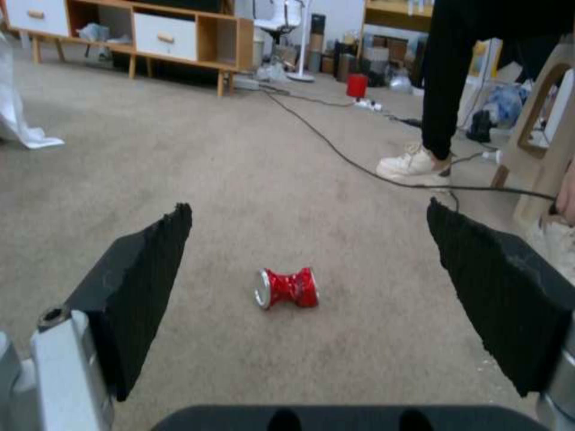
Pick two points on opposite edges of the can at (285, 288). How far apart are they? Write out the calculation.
True size ≈ 11.3 cm
Opposite edges: (255, 289), (316, 287)
Size in the image = √((316 - 255)² + (289 - 287)²) = 61 px
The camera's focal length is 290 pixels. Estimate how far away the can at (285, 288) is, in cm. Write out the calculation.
Depth = focal length · true size / size in the image = 290 · 11.3 / 61 = 53.7 cm
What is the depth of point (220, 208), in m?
0.80
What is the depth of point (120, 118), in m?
1.35
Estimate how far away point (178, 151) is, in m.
1.10
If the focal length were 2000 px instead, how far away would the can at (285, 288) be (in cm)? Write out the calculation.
Depth = focal length · true size / size in the image = 2000 · 11.3 / 61 = 370.5 cm
